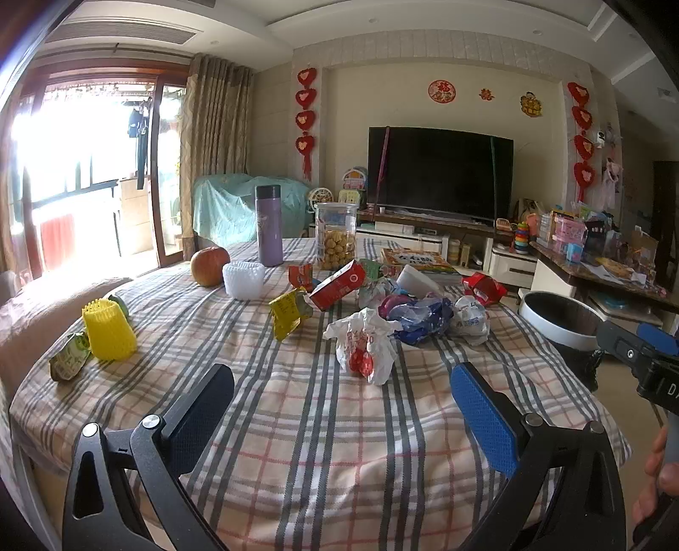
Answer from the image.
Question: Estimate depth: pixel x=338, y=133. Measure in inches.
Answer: 86.2 inches.

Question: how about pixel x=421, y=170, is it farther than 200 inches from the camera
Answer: no

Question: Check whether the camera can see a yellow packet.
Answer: yes

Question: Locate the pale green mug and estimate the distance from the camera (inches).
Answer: There isn't a pale green mug in this view.

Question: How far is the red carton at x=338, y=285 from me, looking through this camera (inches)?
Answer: The camera is 15.5 inches from the red carton at x=338, y=285.

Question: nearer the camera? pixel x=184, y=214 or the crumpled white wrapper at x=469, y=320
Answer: The crumpled white wrapper at x=469, y=320, it seems.

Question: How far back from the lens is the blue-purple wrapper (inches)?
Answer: I'd estimate 12.7 inches.

